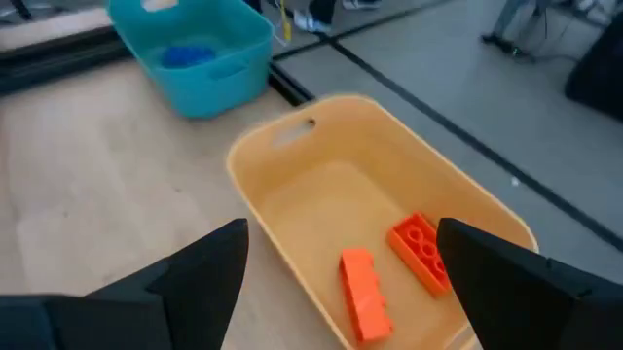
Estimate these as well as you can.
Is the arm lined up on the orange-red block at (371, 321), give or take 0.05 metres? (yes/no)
no

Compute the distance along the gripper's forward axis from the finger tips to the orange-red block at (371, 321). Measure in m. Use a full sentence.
Ignoring sideways offset, the orange-red block at (371, 321) is ahead of the fingertips along the approach axis by 0.066 metres.

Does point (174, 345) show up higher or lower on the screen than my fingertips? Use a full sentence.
Point (174, 345) is lower in the photo.

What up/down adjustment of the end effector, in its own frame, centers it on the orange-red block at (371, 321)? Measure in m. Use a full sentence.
The up/down offset of the orange-red block at (371, 321) from the tool axis, in the tool frame, is 0.109 metres down.

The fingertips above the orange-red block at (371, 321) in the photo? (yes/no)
Yes.

